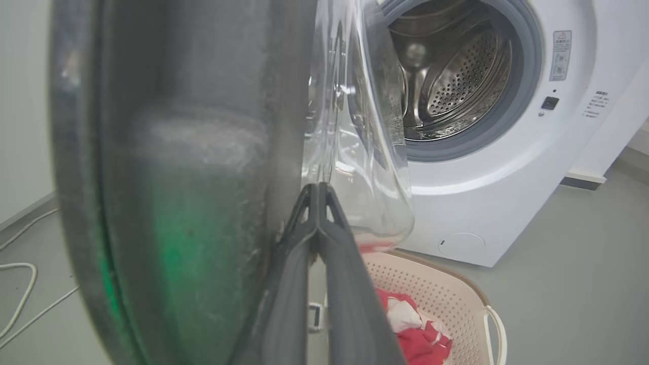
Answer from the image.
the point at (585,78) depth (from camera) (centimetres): 39.6
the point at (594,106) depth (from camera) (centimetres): 40.7
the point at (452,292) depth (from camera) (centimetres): 52.9
